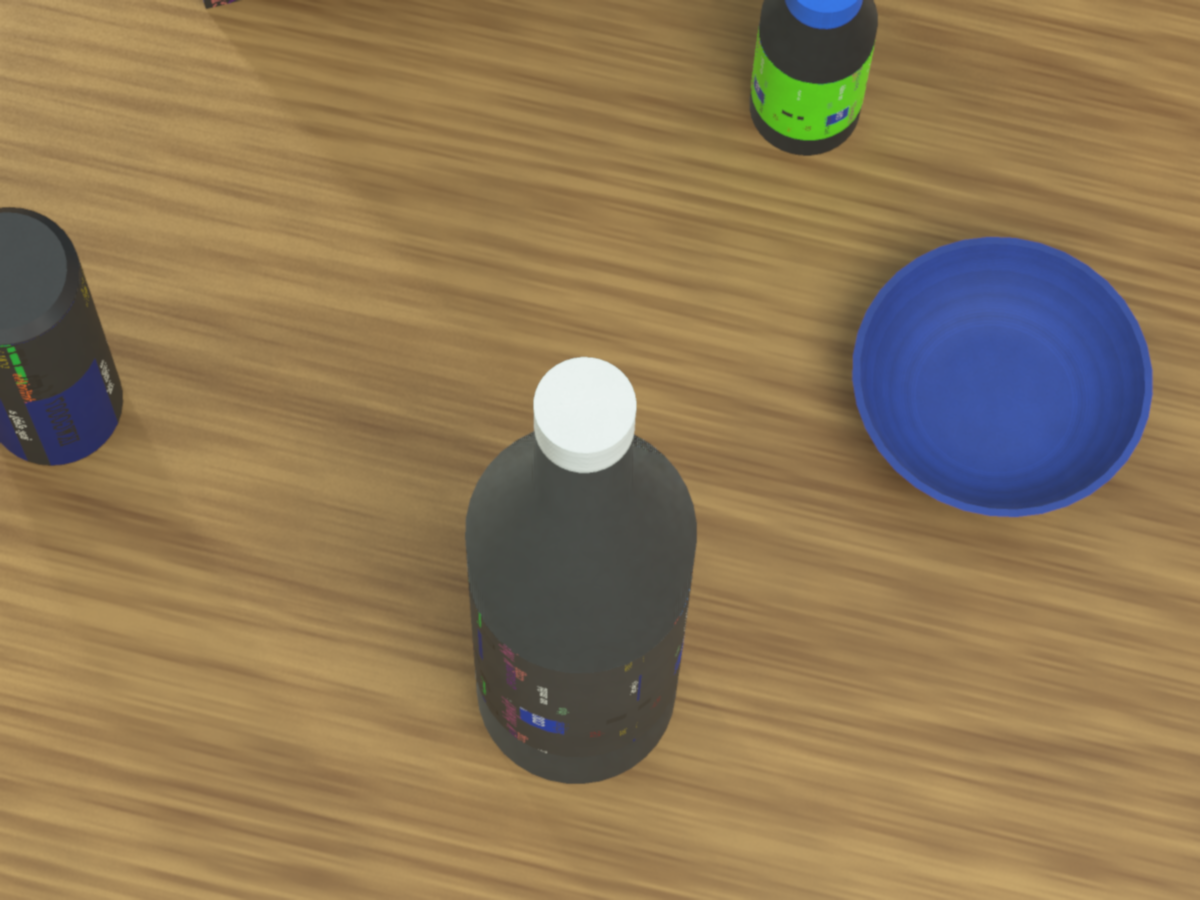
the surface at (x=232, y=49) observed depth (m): 1.33
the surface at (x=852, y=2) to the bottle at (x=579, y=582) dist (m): 0.30
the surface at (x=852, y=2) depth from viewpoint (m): 1.22
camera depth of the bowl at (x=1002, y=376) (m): 1.28
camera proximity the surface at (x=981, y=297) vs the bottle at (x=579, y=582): bottle at (x=579, y=582)
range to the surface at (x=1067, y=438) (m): 1.27
